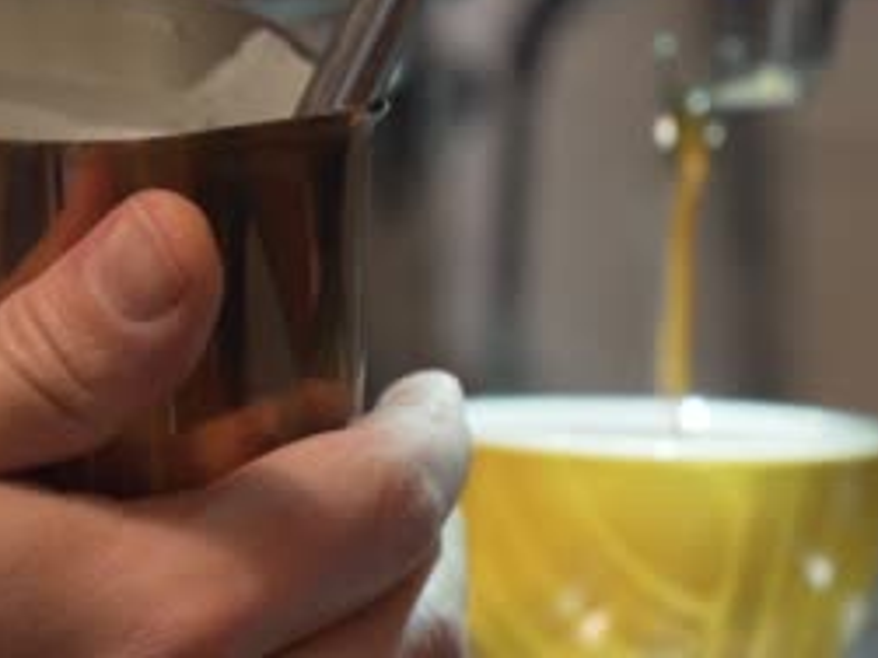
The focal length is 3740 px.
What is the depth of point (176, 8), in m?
0.66
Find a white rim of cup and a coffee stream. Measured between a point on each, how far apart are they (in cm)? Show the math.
White rim of cup: at (680, 428), depth ≈ 79.8 cm
Coffee stream: at (683, 257), depth ≈ 83.8 cm
Difference across the image ≈ 3.6 cm
Depth difference = 83.8 − 79.8 = 4.0 cm
Total distance = √(difference across the image² + depth difference²) = √(3.6² + 4.0²) = 5.4 cm
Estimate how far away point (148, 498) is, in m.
0.59
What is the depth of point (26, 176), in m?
0.58
